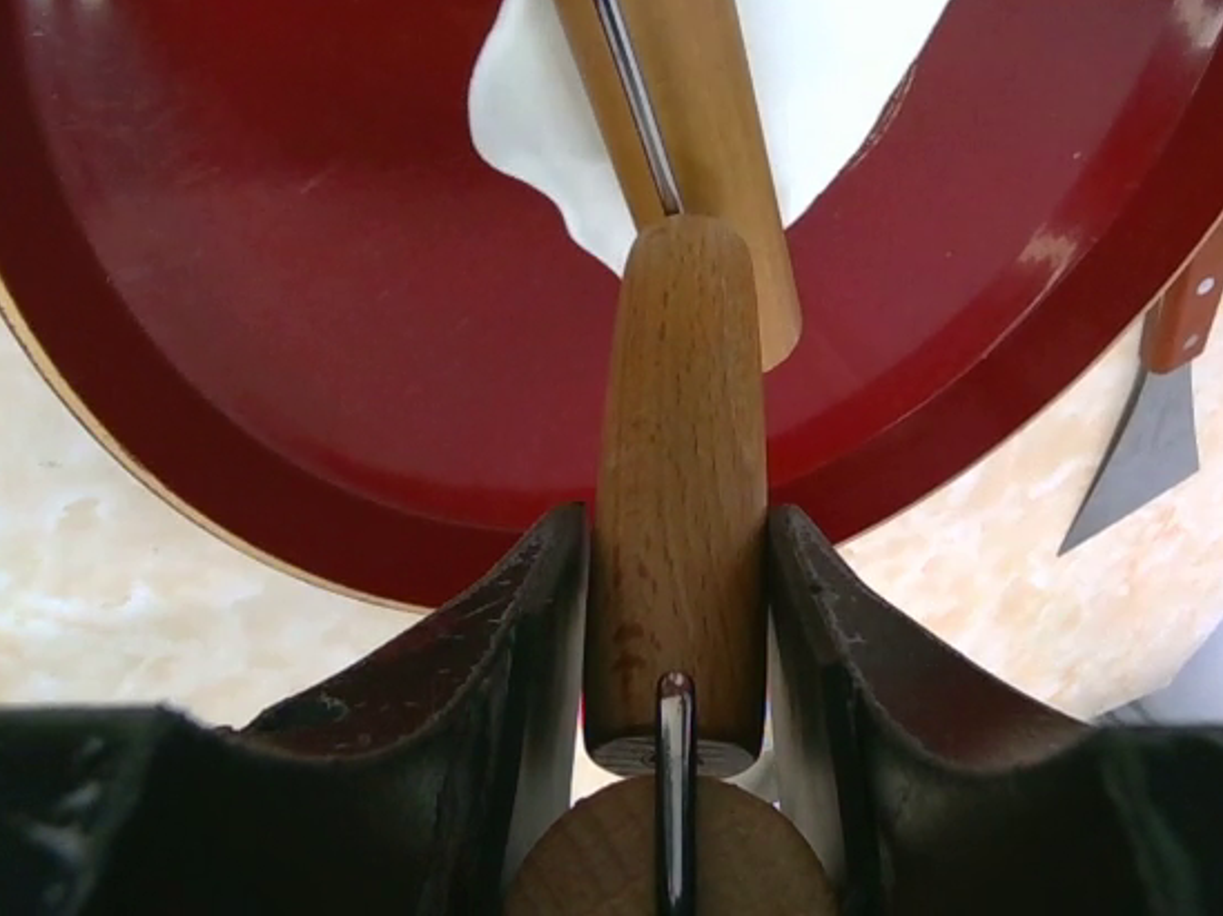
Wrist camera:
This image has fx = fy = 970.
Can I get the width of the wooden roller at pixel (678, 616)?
about 23 mm
